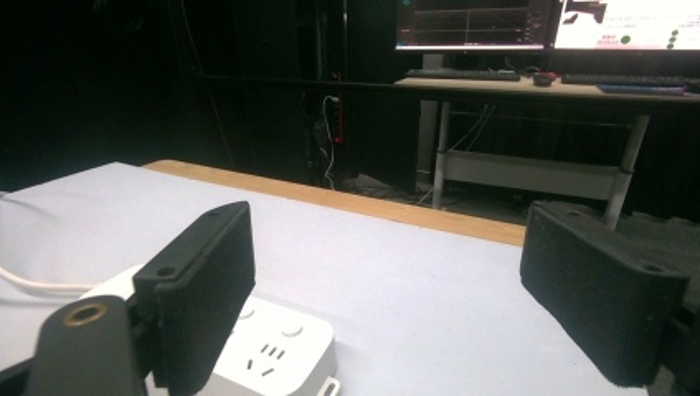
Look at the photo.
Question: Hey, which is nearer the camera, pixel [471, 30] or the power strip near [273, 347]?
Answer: the power strip near [273, 347]

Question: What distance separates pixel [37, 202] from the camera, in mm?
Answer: around 530 millimeters

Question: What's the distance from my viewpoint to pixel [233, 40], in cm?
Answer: around 149.2 centimeters

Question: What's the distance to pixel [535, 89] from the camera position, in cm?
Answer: around 119.2 centimeters

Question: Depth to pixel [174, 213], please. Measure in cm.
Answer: around 49.6 centimeters

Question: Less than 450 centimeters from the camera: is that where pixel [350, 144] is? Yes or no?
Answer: yes

